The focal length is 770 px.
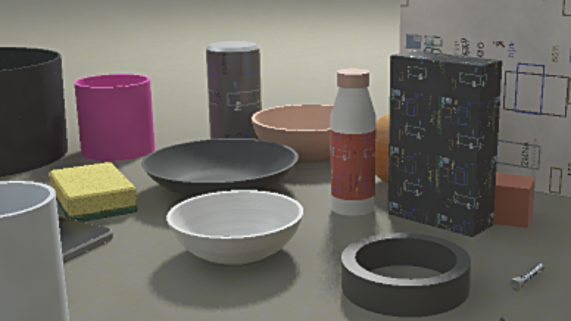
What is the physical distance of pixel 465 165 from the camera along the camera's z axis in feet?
2.137

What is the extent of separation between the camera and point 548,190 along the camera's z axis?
76.5cm

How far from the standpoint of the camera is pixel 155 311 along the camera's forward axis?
0.554 metres

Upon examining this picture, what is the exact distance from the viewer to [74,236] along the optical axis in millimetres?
672

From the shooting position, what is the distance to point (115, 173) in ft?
2.572

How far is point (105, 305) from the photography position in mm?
565

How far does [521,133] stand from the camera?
767 mm

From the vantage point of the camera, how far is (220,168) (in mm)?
852

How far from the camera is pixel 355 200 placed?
0.719 m

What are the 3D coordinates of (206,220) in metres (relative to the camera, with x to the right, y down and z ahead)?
(-0.067, 0.051, 0.677)
